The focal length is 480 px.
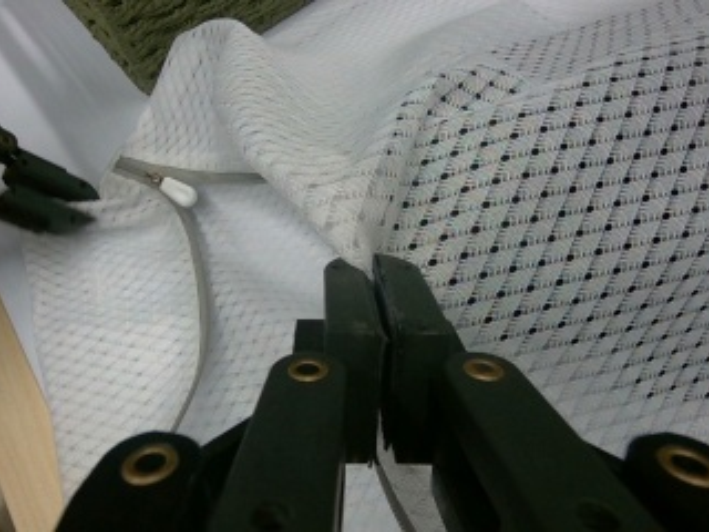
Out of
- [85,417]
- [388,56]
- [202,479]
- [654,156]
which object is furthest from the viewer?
[388,56]

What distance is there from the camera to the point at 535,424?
0.061m

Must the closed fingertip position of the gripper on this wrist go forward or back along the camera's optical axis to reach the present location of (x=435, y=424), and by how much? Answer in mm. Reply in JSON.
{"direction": "back", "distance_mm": 34}

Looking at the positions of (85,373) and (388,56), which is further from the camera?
(388,56)

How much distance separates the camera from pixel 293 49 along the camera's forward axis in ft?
0.934

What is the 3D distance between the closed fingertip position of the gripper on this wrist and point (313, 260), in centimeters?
11.1

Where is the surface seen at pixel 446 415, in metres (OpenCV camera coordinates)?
(0.013, 0.022, 0.071)

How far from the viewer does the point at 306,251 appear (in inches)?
8.84

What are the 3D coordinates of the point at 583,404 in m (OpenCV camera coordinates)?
(0.082, 0.050, 0.177)

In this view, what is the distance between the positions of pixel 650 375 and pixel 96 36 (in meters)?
0.346

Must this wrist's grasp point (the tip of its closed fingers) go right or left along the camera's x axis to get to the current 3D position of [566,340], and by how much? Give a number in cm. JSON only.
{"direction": "right", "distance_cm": 7.0}

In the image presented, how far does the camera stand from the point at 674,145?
15.4 centimetres

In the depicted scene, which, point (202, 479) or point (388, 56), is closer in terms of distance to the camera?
point (202, 479)

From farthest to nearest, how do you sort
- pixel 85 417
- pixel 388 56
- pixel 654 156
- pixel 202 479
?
pixel 388 56 > pixel 85 417 > pixel 654 156 > pixel 202 479

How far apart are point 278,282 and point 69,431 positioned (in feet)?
0.366

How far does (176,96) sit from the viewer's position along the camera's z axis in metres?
0.241

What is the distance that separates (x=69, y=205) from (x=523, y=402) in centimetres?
24.4

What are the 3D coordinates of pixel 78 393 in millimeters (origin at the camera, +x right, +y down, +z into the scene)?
(-124, 57, 208)

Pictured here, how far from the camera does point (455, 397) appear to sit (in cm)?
6.8

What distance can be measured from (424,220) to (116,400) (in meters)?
0.156

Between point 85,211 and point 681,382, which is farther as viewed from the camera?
point 85,211

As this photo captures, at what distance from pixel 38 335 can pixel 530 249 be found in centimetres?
22.0

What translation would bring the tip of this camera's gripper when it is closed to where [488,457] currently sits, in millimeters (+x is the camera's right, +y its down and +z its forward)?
(14, 16, -55)

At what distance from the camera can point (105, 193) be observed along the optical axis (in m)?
0.245

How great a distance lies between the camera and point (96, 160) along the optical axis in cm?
26.4

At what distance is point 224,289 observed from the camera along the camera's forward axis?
22.6cm
